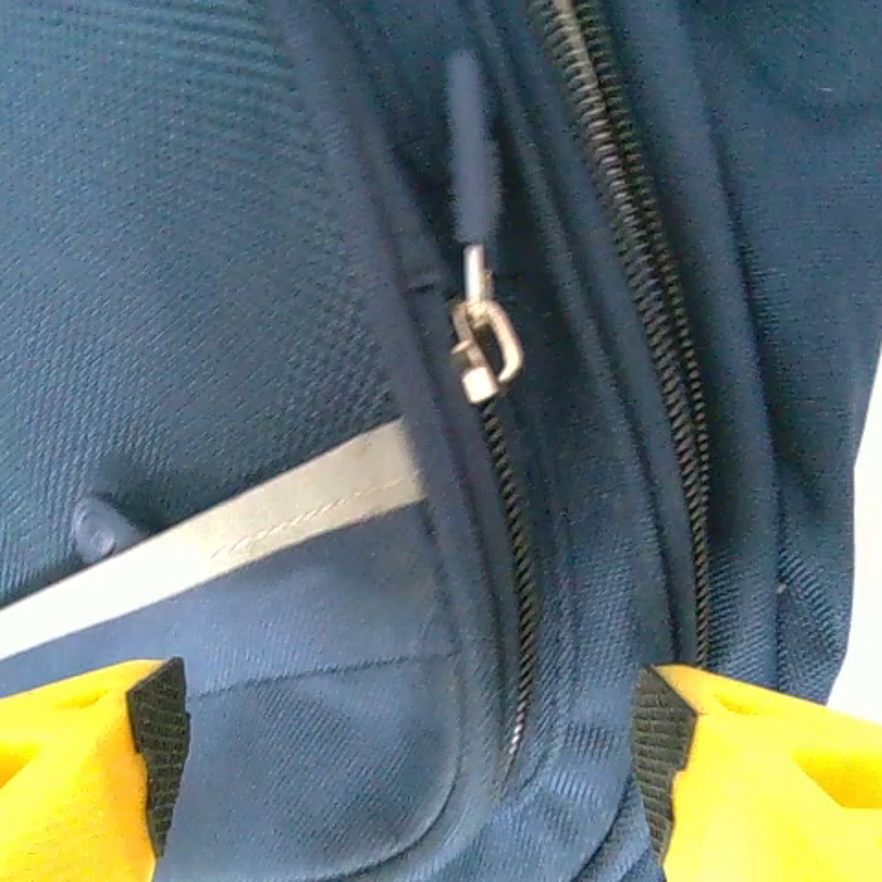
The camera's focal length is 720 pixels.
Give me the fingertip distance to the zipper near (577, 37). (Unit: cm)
I estimate 8.8 cm.

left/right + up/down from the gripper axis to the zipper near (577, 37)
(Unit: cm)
It's 2.1 cm to the right and 7.7 cm up in the gripper's frame.

